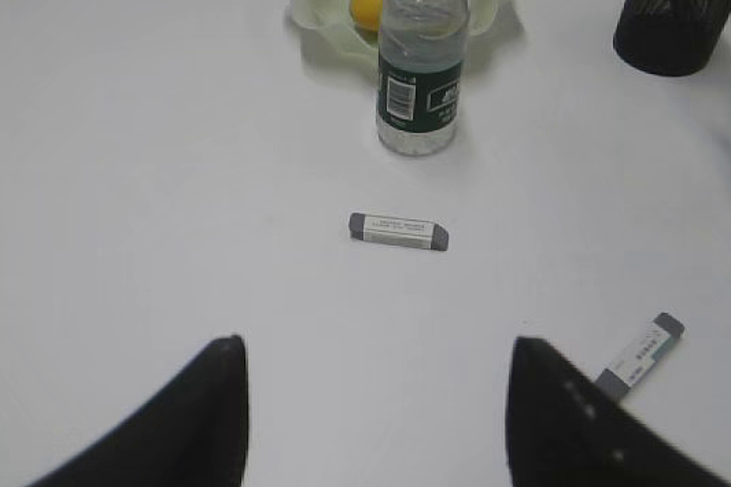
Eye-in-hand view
Q: lateral offset of the bottle from the end effector's fingertips. (in mm) Roughly is fine. Count left as positive.
-33
depth from camera for the bottle
(in mm) Roughly is fine.
413
Vertically, in the tool's frame, how far is it from the tool tip's line to the bottle (mm)? Roughly is fine. Count down as positive.
-30
